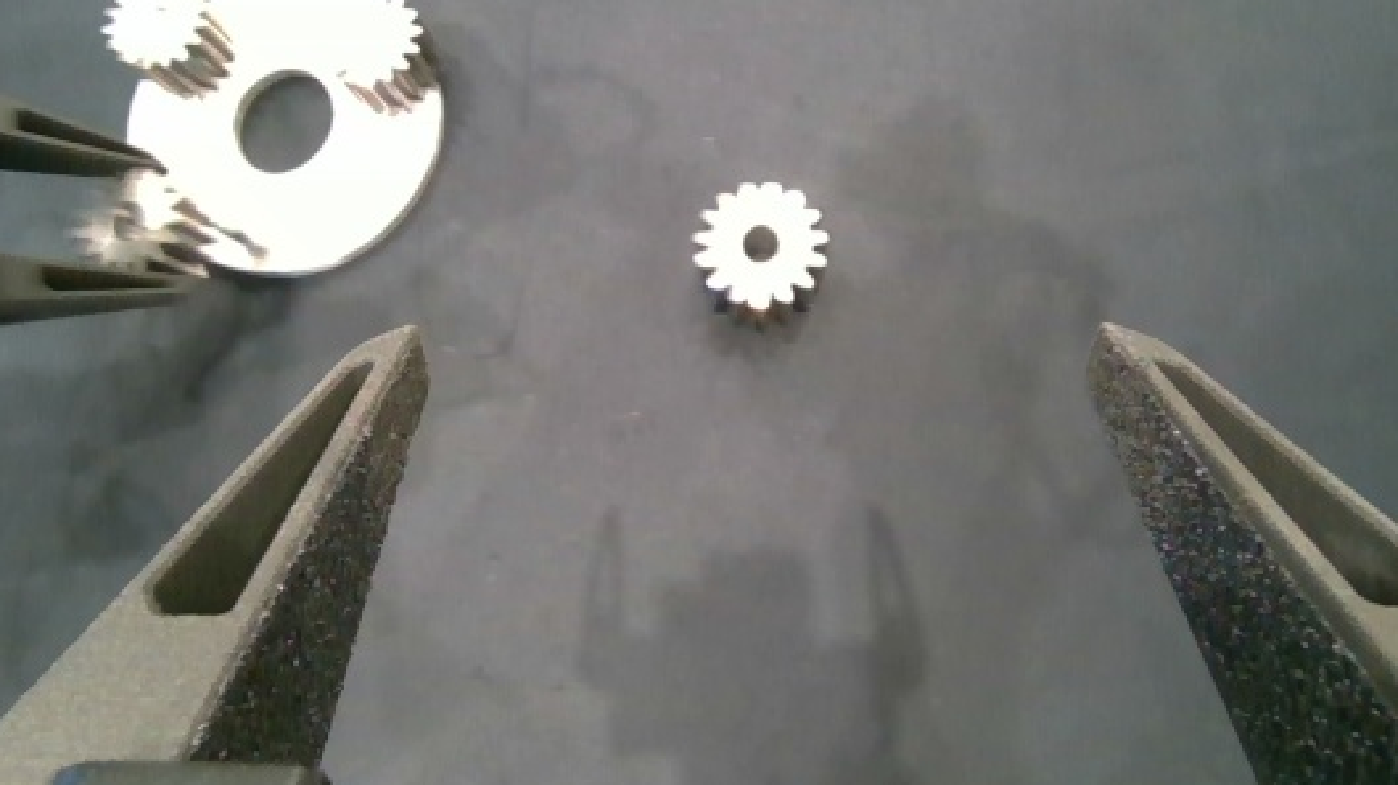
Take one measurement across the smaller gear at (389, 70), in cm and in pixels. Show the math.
Real size ~ 4.5 cm
Opposite edges: (376, 110), (411, 8)
Size in the image = sqrt((411 - 376)**2 + (110 - 8)**2) = 108 px
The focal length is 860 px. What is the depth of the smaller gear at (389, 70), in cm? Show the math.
Depth = focal length * real size / size in the image = 860 * 4.5 / 108 = 35.8 cm
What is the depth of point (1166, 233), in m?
0.35
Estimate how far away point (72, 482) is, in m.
0.36
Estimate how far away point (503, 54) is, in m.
0.38
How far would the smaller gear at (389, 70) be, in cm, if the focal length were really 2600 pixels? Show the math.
Depth = focal length * real size / size in the image = 2600 * 4.5 / 108 = 108.3 cm
